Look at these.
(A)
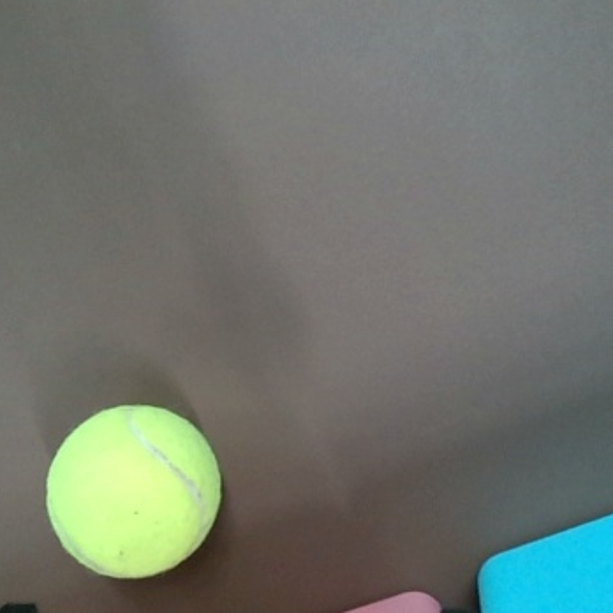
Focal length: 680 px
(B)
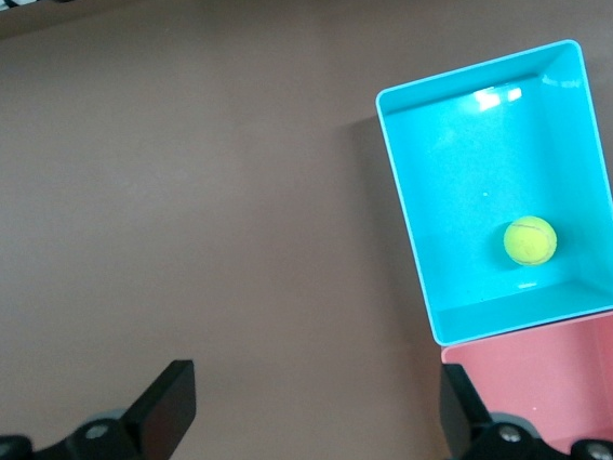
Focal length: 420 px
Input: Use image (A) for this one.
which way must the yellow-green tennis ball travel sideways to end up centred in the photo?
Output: right
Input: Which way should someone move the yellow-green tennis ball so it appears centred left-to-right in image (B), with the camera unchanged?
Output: left
